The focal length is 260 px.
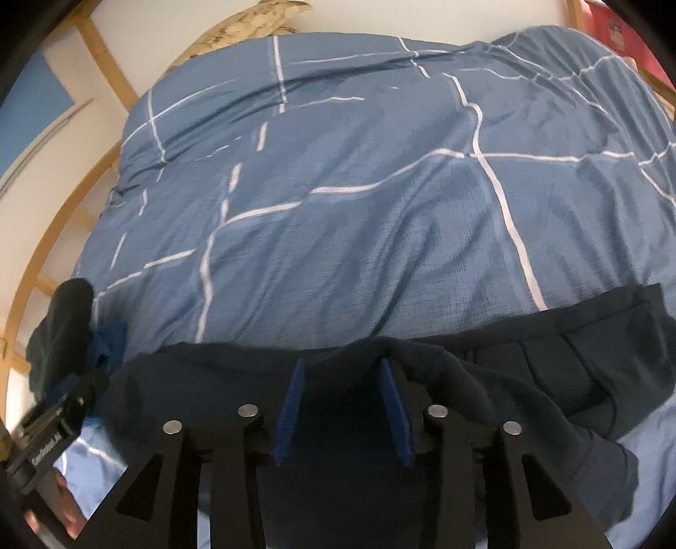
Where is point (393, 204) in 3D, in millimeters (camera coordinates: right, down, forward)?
(47, -79, 224)

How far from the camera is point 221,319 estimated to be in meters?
0.241

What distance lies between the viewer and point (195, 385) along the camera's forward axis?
0.524 ft

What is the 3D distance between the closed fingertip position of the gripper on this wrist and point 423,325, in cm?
7.6

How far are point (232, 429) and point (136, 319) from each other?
0.318m

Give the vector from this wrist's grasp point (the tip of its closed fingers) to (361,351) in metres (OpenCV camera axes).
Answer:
(0.009, -0.006, 0.002)

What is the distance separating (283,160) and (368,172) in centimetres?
10.7

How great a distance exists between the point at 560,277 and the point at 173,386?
1.046 ft

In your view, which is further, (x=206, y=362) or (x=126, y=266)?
(x=126, y=266)

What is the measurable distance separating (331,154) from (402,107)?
11.9 centimetres

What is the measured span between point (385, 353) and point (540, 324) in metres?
0.110

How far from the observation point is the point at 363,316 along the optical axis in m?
0.194

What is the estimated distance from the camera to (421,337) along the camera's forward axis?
0.170 metres

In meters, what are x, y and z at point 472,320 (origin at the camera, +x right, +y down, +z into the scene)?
(0.093, 0.021, 0.168)

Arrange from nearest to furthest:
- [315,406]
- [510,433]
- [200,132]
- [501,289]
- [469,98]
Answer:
[510,433] → [315,406] → [501,289] → [469,98] → [200,132]

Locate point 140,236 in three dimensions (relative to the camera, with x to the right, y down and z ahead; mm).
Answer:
(-351, -96, 351)

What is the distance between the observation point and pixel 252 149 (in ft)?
1.095

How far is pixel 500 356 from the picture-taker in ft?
0.450

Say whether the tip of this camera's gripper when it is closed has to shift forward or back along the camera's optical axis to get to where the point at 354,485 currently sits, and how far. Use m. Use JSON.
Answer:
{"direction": "back", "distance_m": 0.023}

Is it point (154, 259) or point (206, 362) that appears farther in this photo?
point (154, 259)

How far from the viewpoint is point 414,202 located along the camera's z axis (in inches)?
8.64

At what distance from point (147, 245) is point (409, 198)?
0.381m

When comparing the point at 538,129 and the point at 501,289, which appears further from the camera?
the point at 538,129

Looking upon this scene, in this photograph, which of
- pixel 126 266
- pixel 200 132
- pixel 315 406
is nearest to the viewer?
pixel 315 406

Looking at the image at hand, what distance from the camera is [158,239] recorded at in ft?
1.034

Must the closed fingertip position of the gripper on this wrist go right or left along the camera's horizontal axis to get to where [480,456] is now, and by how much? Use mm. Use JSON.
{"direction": "right", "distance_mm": 43}

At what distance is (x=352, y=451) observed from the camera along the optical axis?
0.119 meters
